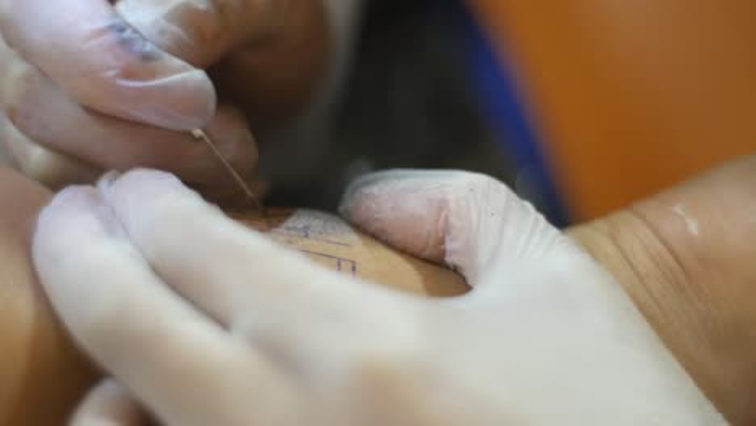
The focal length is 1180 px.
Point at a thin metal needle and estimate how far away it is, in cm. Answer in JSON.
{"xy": [228, 168], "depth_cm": 30.3}
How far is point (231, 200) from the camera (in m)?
0.315
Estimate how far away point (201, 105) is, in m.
0.284
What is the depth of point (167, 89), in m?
0.278
